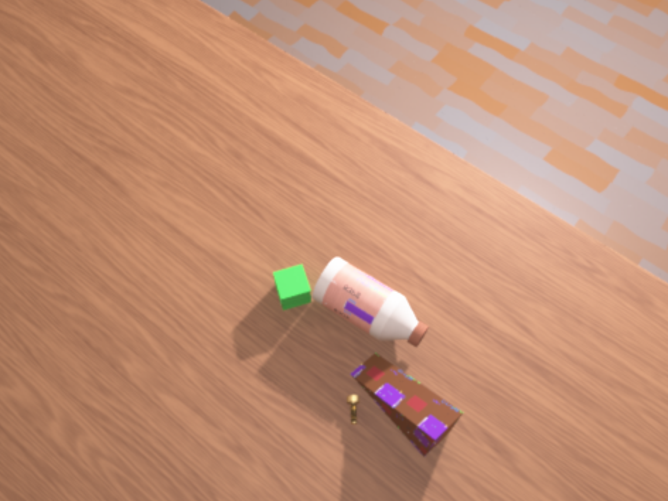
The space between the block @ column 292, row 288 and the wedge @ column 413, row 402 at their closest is 4 inches.
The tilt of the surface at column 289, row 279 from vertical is 90°.
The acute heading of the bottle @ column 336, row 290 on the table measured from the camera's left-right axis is 33°.
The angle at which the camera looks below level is 63°.
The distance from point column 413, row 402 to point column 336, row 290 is 6 inches.
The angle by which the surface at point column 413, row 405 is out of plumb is 53°.
